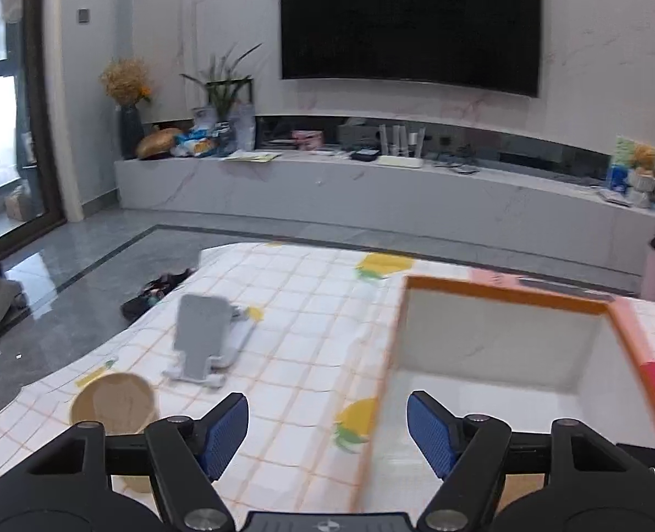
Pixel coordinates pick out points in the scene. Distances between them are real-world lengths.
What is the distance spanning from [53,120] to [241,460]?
8.055 ft

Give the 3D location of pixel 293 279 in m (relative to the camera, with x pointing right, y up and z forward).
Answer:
(-0.051, -0.020, 0.618)

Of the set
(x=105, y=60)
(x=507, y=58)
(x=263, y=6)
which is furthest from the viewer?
(x=105, y=60)

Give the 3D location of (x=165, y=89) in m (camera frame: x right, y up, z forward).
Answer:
(-0.964, 1.082, 2.191)

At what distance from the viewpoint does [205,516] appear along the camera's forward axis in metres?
0.057

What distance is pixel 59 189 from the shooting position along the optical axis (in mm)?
2133

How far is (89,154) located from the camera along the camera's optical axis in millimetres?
2182

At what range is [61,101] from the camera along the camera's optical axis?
189.9 cm

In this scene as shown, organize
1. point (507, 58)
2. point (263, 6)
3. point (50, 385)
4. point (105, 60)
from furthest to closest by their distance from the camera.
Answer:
point (105, 60) → point (263, 6) → point (507, 58) → point (50, 385)

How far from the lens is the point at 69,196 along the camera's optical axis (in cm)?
213.4

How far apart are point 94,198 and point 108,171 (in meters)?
0.193

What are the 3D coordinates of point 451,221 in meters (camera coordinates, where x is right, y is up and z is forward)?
(0.553, 0.202, 1.781)

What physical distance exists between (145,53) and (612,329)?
265.2cm

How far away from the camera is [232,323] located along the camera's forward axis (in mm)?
507

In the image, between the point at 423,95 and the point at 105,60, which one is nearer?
the point at 423,95

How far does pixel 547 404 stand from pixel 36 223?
262.7 cm

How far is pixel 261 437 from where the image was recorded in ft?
1.164

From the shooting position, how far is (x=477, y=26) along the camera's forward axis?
1.515m

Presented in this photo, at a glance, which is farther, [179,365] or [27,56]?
[27,56]

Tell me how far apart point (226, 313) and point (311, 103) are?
180.4 cm

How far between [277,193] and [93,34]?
161.7cm

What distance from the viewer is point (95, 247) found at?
184.2cm

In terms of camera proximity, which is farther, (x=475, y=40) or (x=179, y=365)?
(x=475, y=40)
